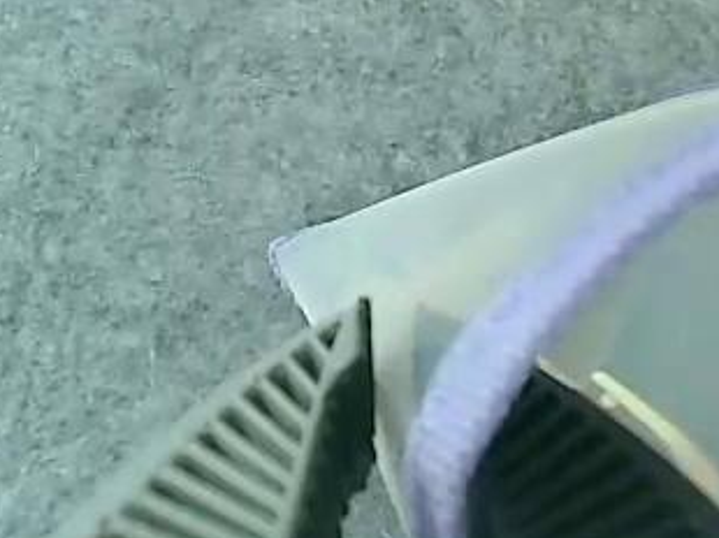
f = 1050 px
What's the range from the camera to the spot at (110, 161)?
25.1 centimeters.
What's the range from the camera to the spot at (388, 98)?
26.5 centimeters.
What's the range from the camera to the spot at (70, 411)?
23.8 centimeters.
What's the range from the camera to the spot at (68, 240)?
24.6 centimeters.
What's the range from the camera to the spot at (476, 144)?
26.6 centimeters.
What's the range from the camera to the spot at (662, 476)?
9.9 centimeters.
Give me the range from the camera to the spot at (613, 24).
27.8 centimeters.
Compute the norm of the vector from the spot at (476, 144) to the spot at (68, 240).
10.1 centimeters.
